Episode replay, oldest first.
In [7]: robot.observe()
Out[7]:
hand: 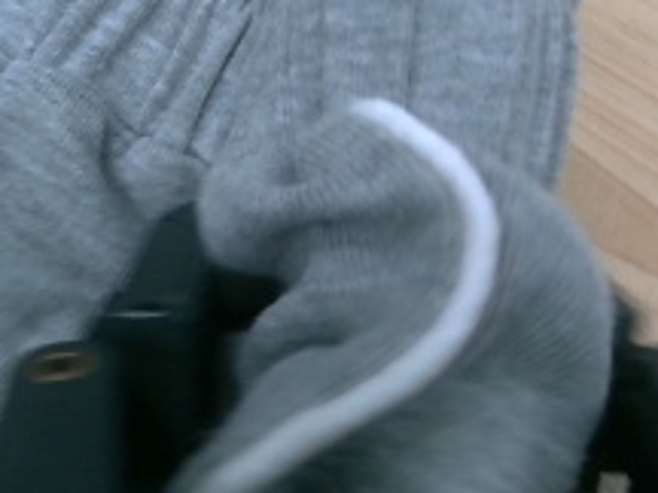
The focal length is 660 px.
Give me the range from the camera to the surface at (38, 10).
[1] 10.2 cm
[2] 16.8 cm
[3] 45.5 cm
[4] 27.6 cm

1

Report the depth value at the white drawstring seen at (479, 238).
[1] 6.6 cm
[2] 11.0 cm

1

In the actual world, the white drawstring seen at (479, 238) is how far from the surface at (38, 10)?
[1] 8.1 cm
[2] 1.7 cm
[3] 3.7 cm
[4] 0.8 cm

1

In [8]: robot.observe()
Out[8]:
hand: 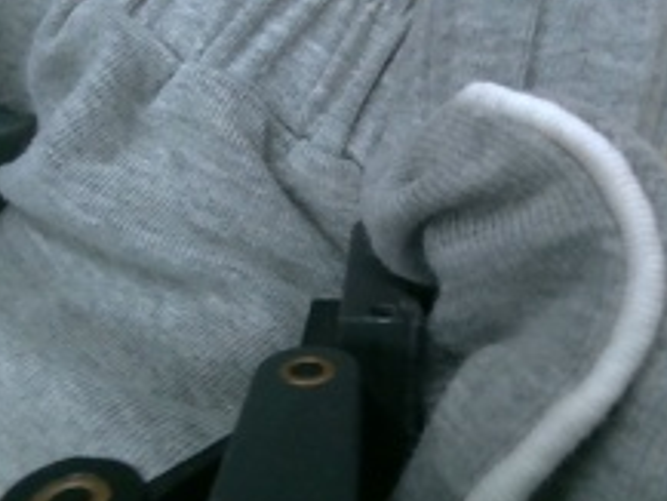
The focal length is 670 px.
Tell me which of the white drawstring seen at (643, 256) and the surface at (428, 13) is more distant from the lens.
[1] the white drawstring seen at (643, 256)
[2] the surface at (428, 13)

2

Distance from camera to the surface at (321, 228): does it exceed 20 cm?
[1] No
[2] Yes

1

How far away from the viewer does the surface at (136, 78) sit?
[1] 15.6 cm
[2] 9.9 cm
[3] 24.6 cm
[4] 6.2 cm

2

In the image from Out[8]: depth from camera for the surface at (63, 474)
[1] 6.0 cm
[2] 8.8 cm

1

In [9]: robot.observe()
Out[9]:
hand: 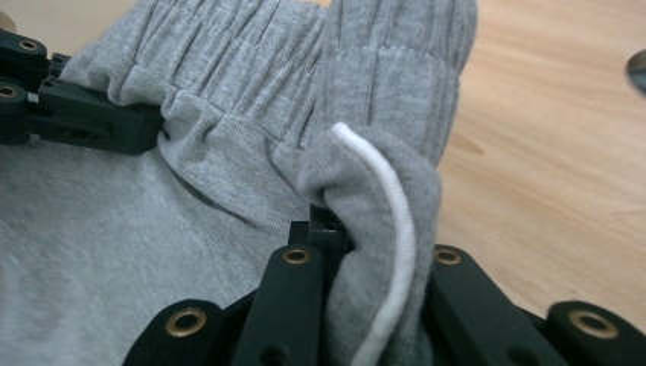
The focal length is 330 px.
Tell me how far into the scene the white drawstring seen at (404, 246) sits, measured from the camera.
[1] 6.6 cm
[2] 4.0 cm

1

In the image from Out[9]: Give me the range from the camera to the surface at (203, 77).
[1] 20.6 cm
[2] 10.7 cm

2

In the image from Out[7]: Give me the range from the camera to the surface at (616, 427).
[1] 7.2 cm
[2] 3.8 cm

1

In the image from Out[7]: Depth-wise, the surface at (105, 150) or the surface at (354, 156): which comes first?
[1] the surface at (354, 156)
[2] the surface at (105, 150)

1

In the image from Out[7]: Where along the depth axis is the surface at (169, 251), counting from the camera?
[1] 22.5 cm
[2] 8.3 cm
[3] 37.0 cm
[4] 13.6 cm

2

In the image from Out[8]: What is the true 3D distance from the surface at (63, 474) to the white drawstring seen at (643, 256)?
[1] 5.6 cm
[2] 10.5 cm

1

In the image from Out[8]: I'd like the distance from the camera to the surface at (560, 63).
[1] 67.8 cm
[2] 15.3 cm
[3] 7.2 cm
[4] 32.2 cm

3

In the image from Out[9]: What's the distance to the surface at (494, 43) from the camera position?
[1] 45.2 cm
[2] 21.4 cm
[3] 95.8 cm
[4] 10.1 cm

2

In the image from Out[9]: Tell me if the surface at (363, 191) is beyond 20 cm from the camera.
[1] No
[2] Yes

1

